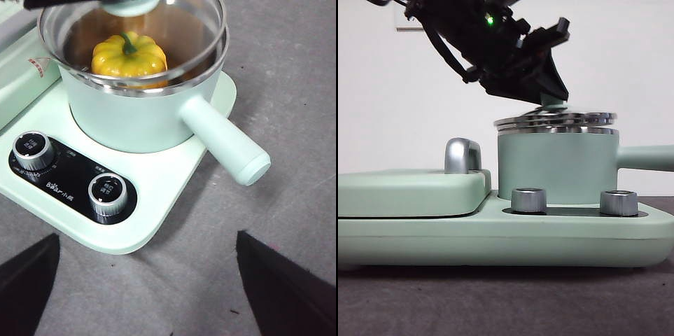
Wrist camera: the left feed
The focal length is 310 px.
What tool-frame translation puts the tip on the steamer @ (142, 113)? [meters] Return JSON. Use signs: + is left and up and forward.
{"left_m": 0.004, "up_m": 0.019, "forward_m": 0.158}
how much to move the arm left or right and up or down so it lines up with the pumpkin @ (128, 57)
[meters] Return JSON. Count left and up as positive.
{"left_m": 0.019, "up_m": 0.060}
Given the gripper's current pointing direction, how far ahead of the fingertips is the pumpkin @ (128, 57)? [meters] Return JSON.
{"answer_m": 0.229}
